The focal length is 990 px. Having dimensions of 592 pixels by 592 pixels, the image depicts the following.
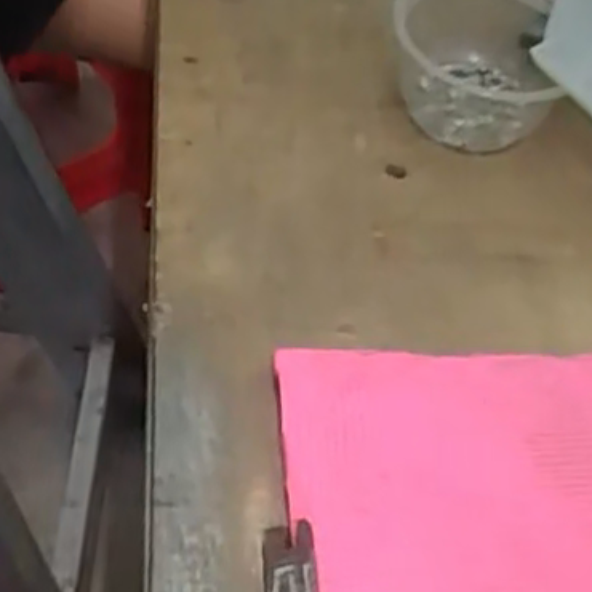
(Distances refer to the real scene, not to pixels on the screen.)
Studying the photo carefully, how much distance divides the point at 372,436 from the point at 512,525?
0.07 m

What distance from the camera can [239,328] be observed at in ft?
1.62

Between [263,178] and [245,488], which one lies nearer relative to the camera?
[245,488]

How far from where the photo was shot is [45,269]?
102.6cm

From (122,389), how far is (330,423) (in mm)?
785

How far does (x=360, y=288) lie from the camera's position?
1.717 feet

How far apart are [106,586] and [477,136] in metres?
0.69

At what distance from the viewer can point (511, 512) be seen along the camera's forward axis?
1.452ft

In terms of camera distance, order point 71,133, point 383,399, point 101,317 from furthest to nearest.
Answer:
1. point 71,133
2. point 101,317
3. point 383,399

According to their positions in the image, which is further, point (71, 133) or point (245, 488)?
point (71, 133)

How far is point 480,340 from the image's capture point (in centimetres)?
51.5

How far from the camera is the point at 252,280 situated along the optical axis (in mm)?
516

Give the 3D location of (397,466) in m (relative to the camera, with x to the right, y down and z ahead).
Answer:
(0.045, 0.075, 0.447)

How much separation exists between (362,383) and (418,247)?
106 millimetres

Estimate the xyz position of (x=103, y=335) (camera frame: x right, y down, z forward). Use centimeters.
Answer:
(-21.4, 4.3, 109.7)

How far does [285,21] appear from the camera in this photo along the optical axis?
0.64 meters

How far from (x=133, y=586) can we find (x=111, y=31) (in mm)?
571

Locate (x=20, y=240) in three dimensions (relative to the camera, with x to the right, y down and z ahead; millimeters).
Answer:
(-277, -55, 983)

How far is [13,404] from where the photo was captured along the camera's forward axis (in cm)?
123.6

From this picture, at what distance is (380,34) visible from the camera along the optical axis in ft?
2.10

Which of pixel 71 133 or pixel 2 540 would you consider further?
pixel 71 133

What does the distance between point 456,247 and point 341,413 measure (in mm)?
134

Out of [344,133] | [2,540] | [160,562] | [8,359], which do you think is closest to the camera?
[160,562]
